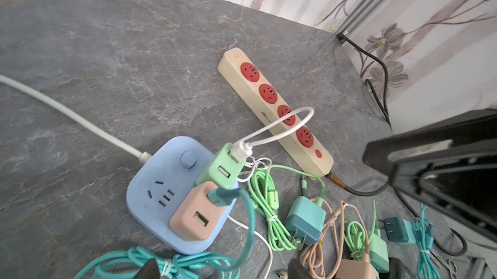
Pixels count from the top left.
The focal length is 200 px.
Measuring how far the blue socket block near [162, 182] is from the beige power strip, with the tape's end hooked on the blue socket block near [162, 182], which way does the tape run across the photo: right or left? Right.
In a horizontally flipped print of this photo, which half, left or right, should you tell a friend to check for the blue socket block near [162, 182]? Right.
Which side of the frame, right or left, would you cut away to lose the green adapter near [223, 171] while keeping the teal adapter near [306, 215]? Left.
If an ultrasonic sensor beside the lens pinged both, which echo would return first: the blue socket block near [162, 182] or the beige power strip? The blue socket block.
